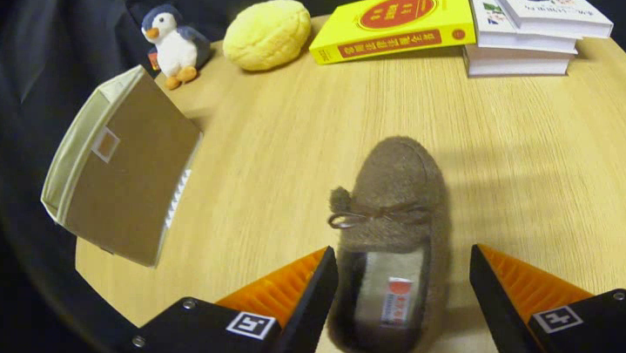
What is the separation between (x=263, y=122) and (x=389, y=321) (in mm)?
361

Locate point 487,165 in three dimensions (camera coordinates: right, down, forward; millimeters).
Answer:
(174, -9, 250)

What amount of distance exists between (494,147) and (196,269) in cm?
39.9

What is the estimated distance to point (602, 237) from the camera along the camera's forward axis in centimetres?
15.6

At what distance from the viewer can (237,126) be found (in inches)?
17.81

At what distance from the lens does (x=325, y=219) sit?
304 millimetres

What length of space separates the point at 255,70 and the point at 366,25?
228 mm

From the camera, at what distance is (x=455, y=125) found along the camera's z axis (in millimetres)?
290

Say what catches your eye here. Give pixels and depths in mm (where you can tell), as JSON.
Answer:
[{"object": "wooden table", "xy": [575, 179], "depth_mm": 194}, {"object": "toy penguin", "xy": [174, 44], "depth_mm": 562}, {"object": "storage box", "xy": [124, 174]}]

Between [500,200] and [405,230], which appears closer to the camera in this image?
[405,230]

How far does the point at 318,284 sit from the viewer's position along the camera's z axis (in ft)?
0.406

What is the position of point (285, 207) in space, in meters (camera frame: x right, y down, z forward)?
(-0.034, 0.042, 0.332)

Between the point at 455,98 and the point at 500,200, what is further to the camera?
the point at 455,98

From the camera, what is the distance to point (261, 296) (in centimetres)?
11.2

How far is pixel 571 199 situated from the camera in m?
0.189

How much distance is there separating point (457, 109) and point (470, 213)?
15.2 cm

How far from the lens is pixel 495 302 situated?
89 mm
